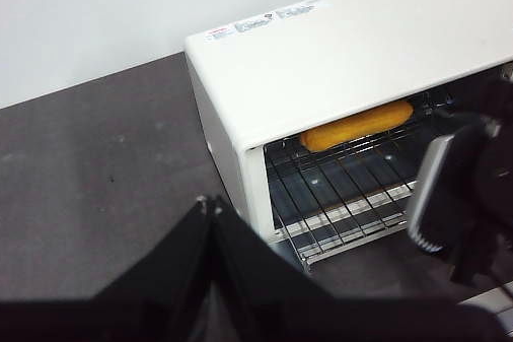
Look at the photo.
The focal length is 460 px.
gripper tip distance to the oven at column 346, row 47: 38.1cm
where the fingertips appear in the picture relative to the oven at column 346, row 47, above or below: below
